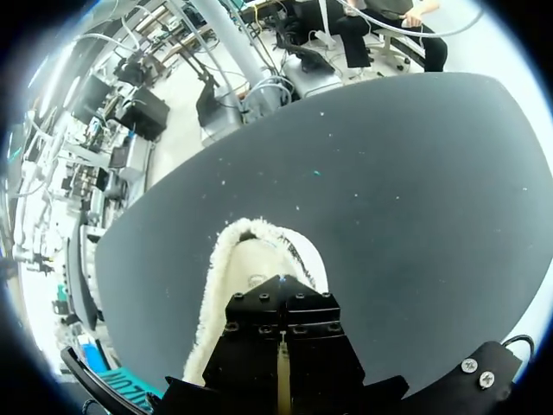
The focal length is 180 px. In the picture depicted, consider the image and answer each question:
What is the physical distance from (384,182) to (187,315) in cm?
25.0

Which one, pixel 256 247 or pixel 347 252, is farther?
pixel 347 252

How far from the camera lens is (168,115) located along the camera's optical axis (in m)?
1.659

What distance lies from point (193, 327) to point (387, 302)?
0.665 feet

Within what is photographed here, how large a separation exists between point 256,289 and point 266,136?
0.156m

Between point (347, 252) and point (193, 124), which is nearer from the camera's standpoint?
point (347, 252)

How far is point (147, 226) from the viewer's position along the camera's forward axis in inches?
8.82

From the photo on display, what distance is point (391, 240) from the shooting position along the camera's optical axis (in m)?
0.127

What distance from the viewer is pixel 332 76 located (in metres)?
0.700

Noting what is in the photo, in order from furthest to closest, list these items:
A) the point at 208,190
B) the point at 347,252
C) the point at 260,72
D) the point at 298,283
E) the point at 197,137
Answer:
the point at 197,137 → the point at 260,72 → the point at 208,190 → the point at 347,252 → the point at 298,283

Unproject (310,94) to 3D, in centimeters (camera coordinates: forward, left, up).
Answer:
(73.3, -13.8, 56.3)

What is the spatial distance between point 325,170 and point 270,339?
137mm

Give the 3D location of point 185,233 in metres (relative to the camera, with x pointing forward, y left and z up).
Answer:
(0.192, 0.113, -0.024)

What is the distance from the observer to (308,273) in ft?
0.334

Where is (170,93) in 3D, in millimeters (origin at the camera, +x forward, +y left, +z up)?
(1847, 1597, 1711)

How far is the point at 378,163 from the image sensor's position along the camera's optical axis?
5.60 inches

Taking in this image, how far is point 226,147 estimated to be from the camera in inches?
7.85

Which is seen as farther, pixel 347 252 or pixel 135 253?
pixel 135 253

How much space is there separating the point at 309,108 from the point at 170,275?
257mm

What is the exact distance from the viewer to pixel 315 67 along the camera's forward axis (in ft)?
2.294

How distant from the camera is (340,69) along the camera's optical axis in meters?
1.073

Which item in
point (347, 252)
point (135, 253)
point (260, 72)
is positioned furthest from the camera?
point (260, 72)

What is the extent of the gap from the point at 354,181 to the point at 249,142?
0.119 m
